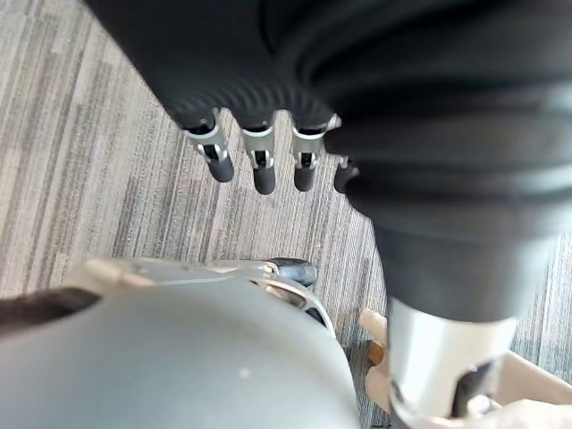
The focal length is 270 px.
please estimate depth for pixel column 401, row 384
8.1 cm
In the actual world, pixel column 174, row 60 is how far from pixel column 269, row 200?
51.0 cm
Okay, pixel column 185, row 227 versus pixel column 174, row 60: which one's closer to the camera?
pixel column 174, row 60
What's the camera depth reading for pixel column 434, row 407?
7.7 cm
